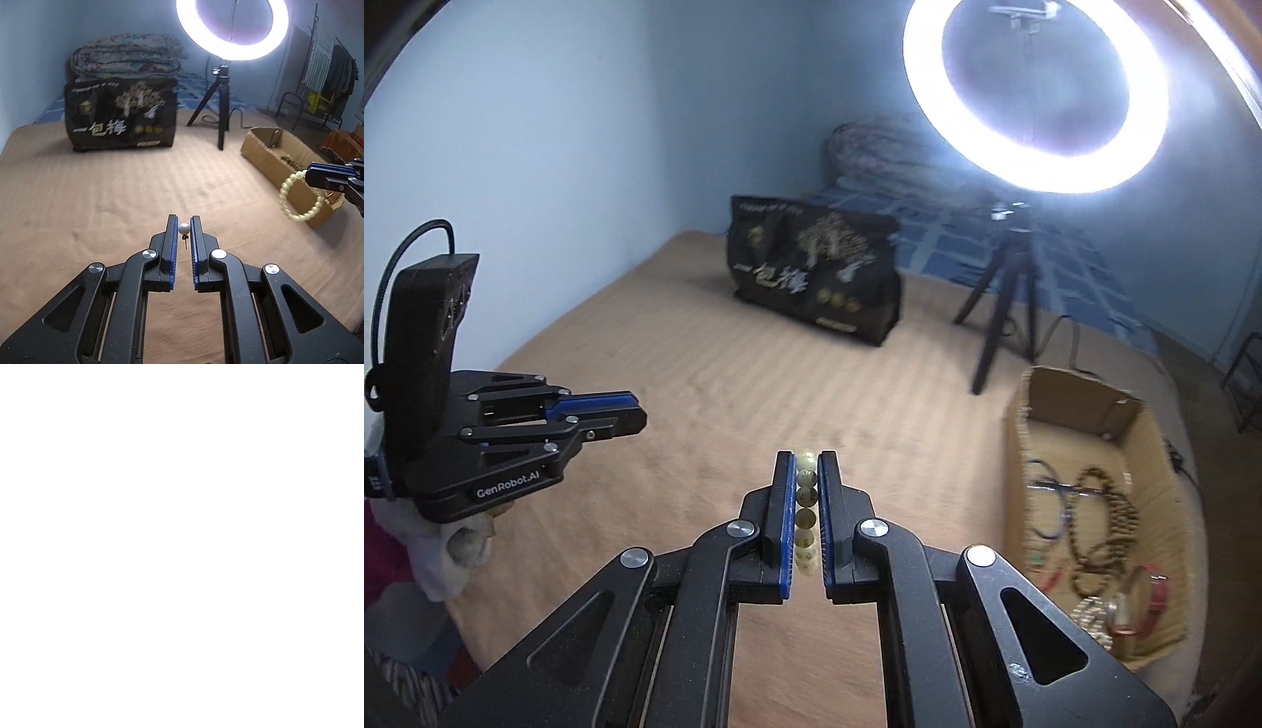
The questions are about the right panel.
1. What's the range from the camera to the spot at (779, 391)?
Around 34.1 centimeters.
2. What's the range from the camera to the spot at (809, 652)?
Around 16.4 centimeters.
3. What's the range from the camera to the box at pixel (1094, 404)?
Around 25.6 centimeters.
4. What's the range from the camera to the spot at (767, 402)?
Around 33.0 centimeters.
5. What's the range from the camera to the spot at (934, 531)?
Around 22.5 centimeters.
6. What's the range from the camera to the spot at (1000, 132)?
Around 22.4 centimeters.
